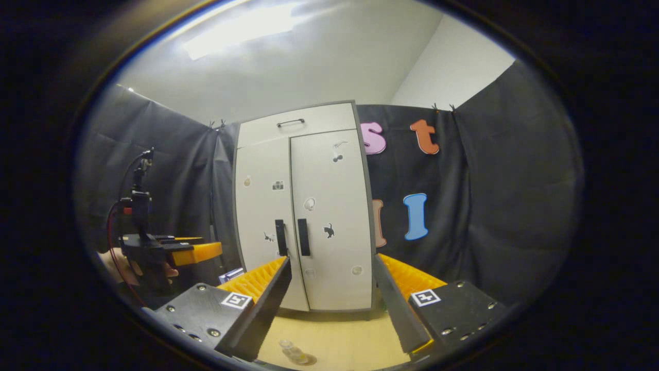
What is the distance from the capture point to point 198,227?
724 millimetres

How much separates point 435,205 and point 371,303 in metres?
0.745

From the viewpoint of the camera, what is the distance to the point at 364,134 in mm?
940

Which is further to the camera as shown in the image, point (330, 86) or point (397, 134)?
point (330, 86)

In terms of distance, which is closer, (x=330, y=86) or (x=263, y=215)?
(x=263, y=215)

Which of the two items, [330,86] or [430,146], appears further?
[330,86]

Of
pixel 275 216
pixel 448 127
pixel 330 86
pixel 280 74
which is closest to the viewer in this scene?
pixel 275 216

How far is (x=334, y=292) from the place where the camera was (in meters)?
0.496

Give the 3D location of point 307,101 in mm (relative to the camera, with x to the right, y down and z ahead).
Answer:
(-362, -1596, 2277)

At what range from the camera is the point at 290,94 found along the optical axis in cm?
202.9

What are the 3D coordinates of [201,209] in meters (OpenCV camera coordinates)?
(-0.781, 0.139, 0.770)

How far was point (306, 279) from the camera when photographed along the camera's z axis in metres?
0.511

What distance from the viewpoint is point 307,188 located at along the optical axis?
22.08 inches

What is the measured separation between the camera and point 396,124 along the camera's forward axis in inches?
37.38

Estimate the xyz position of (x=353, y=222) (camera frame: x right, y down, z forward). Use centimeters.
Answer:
(7.8, 12.2, 53.0)

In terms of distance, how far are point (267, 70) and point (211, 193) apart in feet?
6.101

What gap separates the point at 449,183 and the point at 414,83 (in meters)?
1.642

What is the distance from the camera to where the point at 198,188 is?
0.772m

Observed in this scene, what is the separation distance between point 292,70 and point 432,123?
1.834m

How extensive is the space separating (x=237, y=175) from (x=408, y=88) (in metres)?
2.357

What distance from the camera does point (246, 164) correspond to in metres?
0.595

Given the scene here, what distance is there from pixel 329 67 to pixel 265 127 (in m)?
1.800

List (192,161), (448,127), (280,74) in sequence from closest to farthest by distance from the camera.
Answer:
(192,161)
(448,127)
(280,74)
